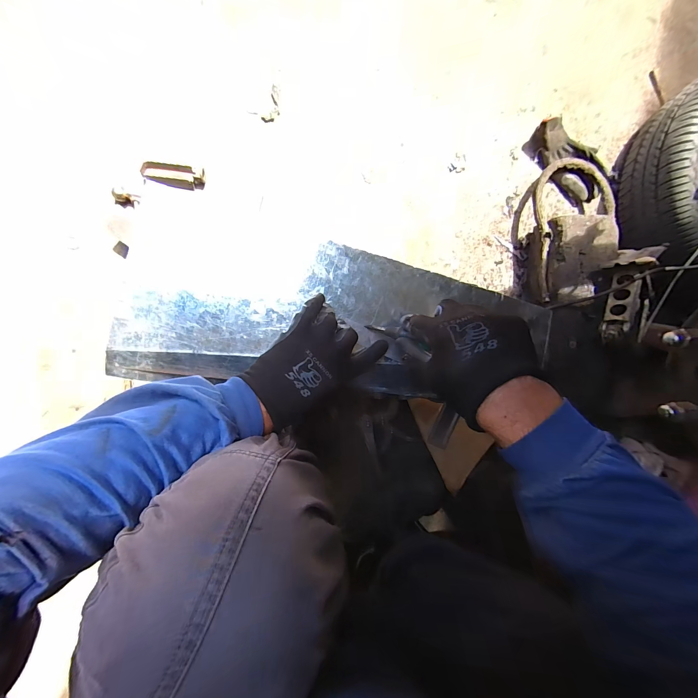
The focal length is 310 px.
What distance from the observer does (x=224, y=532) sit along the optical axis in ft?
0.523

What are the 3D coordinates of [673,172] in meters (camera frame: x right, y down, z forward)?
(0.621, -0.338, 0.583)

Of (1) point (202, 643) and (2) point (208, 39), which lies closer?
(1) point (202, 643)

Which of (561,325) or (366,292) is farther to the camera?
(561,325)

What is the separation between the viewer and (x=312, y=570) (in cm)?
17.4

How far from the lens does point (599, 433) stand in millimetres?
240

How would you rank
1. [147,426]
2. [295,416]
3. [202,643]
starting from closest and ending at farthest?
1. [202,643]
2. [147,426]
3. [295,416]

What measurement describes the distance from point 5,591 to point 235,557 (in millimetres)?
145

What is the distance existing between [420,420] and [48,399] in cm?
71.5

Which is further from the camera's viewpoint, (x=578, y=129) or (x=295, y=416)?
(x=578, y=129)

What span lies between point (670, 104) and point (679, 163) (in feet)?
0.532

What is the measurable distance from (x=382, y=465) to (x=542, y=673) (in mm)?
359

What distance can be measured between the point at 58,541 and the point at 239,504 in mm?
127

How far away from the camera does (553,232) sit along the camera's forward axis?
621mm

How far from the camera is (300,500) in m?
0.196

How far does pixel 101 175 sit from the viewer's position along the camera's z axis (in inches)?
22.44

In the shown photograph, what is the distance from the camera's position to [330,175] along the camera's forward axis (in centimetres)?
64.1

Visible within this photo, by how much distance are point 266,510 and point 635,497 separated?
9.63 inches

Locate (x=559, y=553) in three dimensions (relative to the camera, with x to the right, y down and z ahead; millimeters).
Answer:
(165, 160, 239)

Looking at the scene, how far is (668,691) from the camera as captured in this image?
0.624 feet

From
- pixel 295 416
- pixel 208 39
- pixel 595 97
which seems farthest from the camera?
pixel 595 97

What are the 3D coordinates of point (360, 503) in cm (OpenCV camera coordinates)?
(2.4, 31.8, 62.9)

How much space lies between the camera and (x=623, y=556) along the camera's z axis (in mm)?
203
